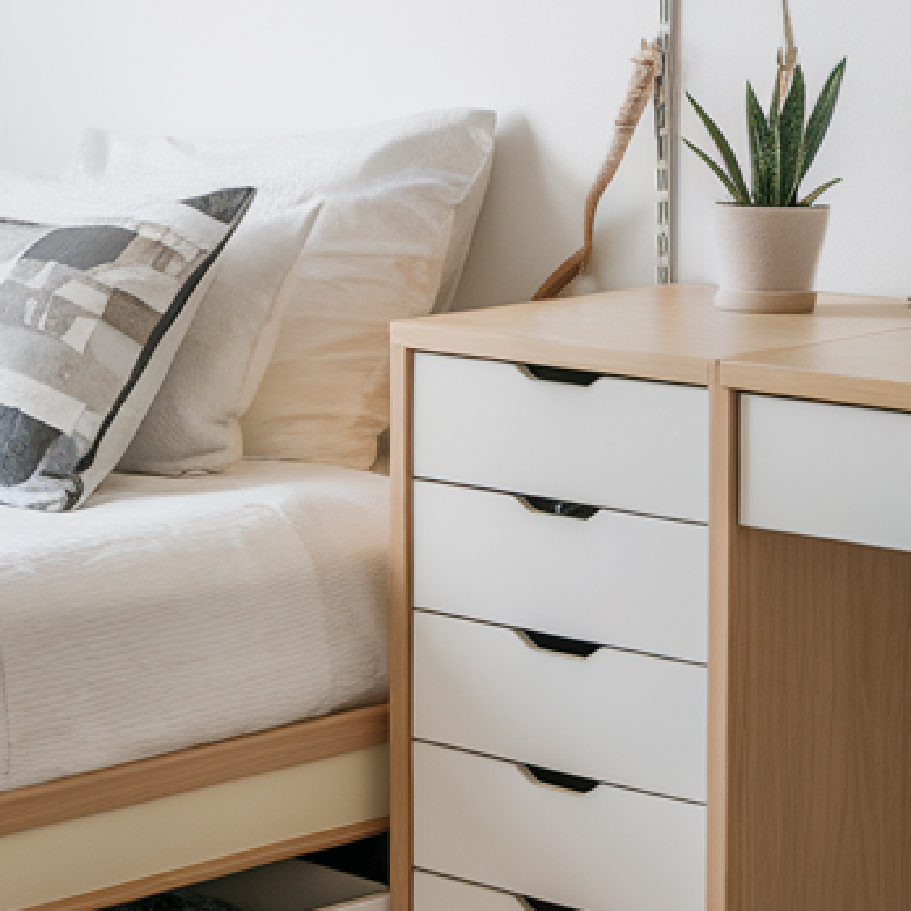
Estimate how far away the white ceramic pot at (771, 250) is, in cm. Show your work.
Endpoints: (713, 218), (829, 218)
Physical size ≈ 11.6 cm
Size in pixels = 829 - 713 = 116 px
Focal length ≈ 2810 px
Distance from the camera = focal length × physical size / size in pixels = 2810 × 11.6 / 116 = 281.0 cm
